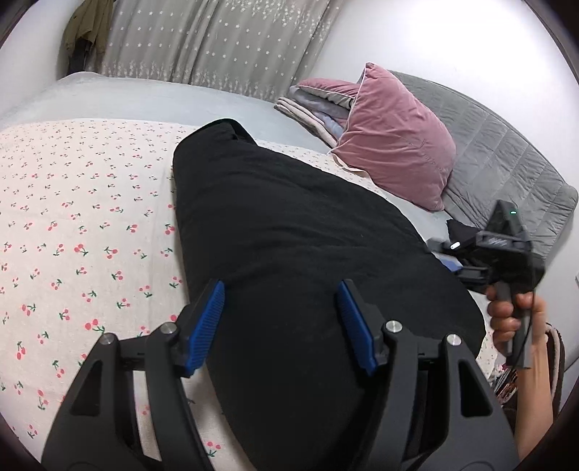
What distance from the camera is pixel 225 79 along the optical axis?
190.6cm

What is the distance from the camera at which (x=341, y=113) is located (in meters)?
0.801

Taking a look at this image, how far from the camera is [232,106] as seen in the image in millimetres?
891

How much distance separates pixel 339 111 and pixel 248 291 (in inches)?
35.88

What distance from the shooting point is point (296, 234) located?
0.151 m

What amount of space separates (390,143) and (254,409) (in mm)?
712

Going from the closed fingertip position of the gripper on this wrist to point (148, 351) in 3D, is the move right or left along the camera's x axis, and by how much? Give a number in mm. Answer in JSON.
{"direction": "left", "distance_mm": 44}

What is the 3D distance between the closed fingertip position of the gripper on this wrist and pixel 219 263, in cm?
4.1

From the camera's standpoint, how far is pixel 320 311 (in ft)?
0.351

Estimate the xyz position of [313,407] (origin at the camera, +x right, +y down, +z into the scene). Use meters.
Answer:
(0.014, 0.072, 0.070)

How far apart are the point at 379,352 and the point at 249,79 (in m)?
2.583

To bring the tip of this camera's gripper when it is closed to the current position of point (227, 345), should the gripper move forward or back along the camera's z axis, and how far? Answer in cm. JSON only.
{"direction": "back", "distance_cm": 2.6}

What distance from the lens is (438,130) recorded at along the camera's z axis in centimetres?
57.3

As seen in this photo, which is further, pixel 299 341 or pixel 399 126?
pixel 399 126

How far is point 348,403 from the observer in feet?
0.222

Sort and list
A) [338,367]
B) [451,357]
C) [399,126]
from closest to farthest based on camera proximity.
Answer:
[451,357] < [338,367] < [399,126]

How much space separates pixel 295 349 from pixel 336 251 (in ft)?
0.264

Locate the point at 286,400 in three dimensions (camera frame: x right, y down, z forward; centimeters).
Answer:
(0.4, 7.2, 7.6)

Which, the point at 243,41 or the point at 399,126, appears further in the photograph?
the point at 243,41

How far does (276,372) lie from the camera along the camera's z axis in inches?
3.42

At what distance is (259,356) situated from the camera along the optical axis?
9.5cm

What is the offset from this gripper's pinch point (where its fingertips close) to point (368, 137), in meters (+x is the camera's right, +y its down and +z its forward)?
(0.272, -0.320, 0.465)

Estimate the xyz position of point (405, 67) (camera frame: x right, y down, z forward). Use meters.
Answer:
(0.933, -1.202, 1.104)

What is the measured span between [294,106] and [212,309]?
1241mm

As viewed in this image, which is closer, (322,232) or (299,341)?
(299,341)

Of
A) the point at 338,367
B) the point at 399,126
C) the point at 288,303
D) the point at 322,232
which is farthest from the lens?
the point at 399,126

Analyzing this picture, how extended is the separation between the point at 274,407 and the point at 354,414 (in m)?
0.034
